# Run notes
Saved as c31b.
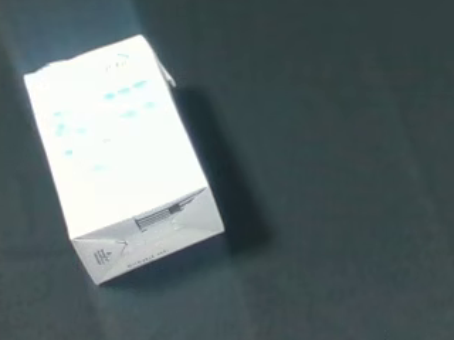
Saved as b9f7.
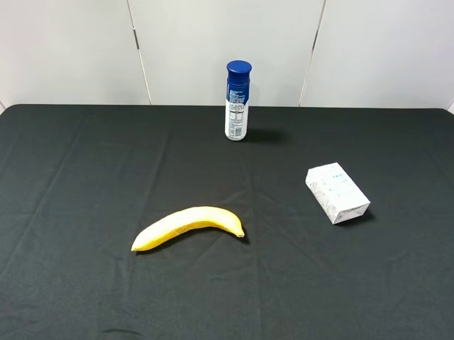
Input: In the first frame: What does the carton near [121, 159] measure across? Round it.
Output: 6 cm.
